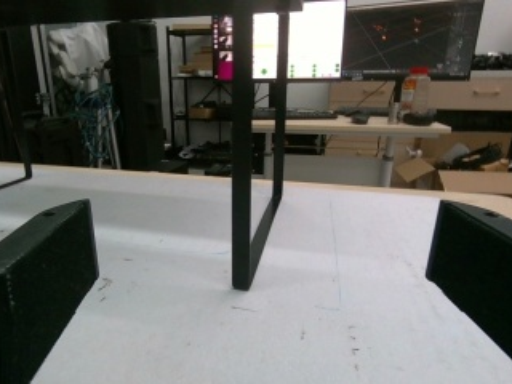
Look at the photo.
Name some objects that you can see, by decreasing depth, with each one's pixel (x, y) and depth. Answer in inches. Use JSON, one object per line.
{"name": "cardboard box", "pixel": [194, 112], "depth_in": 123.4}
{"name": "wooden drawer cabinet", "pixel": [341, 93], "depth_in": 92.1}
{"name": "black keyboard", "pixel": [343, 111], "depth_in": 61.4}
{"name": "black keyboard", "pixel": [266, 112], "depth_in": 60.9}
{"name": "computer monitor", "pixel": [316, 31], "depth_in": 60.2}
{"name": "computer monitor", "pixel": [381, 42], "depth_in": 59.2}
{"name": "black computer mouse", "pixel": [359, 119], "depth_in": 51.5}
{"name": "clear plastic bottle", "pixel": [415, 88], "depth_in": 50.7}
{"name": "white desk", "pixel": [343, 125], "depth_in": 50.1}
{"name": "black metal stand", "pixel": [247, 250], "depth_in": 8.8}

